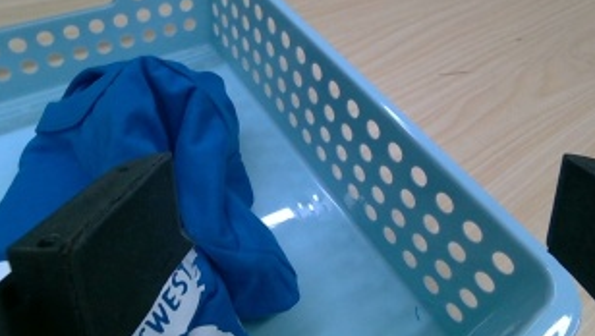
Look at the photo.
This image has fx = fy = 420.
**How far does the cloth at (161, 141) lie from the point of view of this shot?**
0.185 m.

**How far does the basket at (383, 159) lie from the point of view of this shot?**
0.188 m.

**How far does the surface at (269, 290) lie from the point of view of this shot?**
0.179 m.

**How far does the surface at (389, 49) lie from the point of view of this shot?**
0.342 m.

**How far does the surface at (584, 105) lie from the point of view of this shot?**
0.310 m.

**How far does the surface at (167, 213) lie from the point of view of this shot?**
0.089 m.

